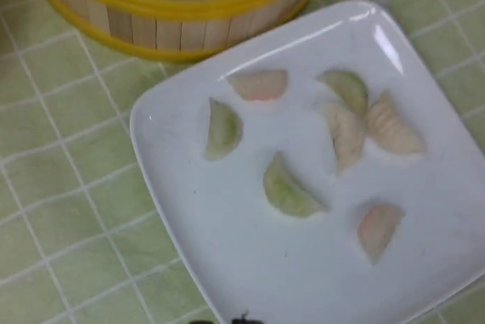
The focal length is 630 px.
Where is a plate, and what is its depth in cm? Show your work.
Pixel: (281, 268)
Endpoints: (183, 260), (451, 106)
Size in pixels = sqrt((451 - 183)^2 + (260 - 106)^2) = 309 px
Physical size: about 23.9 cm
Depth = focal length * physical size / size in pixels = 630 * 23.9 / 309 = 48.7 cm
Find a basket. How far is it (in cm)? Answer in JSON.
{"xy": [156, 8], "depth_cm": 44.1}
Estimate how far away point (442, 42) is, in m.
0.53
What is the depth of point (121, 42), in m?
0.49
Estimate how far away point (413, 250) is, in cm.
47.3
